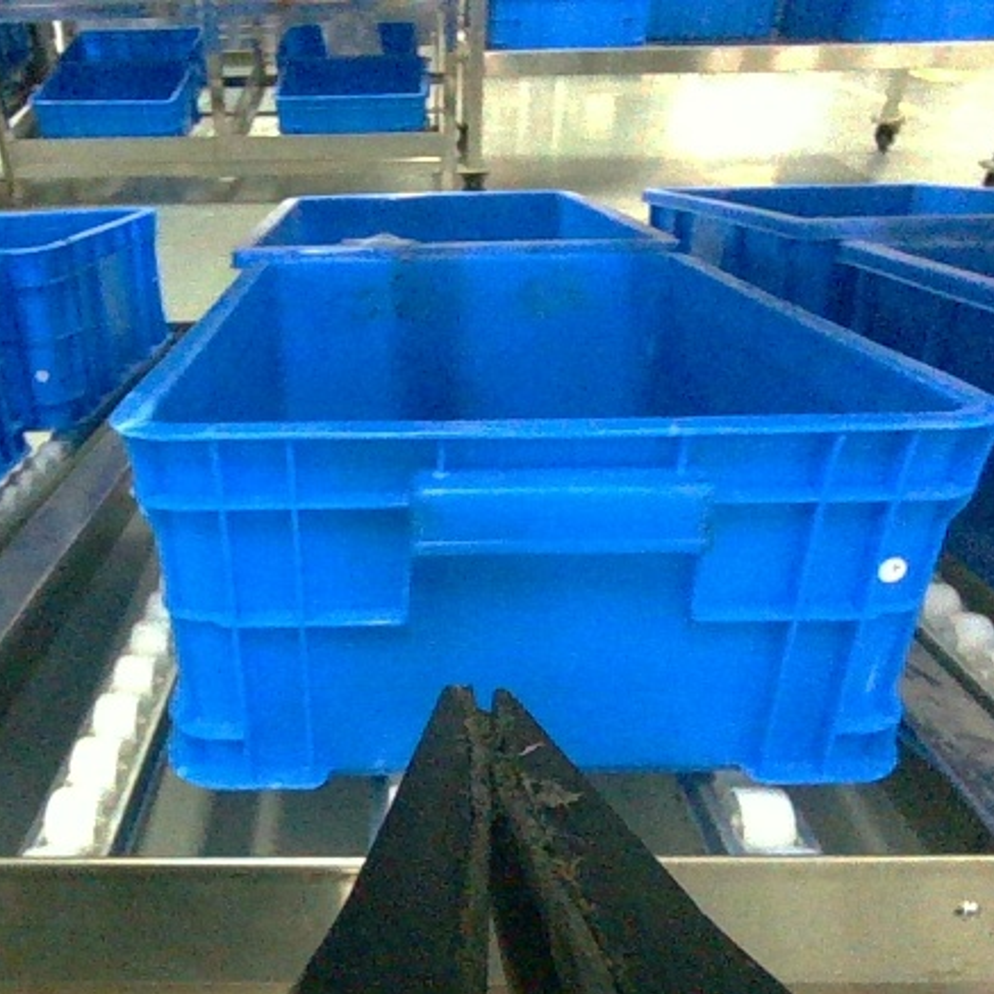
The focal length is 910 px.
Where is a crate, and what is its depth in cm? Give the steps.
Pixel: (610, 487)
Edge pixels: (152, 520), (955, 513)
Size in the image = √((955 − 152)² + (520 − 513)²) = 803 px
True size ≈ 29.4 cm
Distance = focal length × true size ÷ size in the image = 910 × 29.4 ÷ 803 = 33.3 cm
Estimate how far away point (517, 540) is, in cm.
31.7
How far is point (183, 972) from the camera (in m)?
0.36
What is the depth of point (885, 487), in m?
0.32
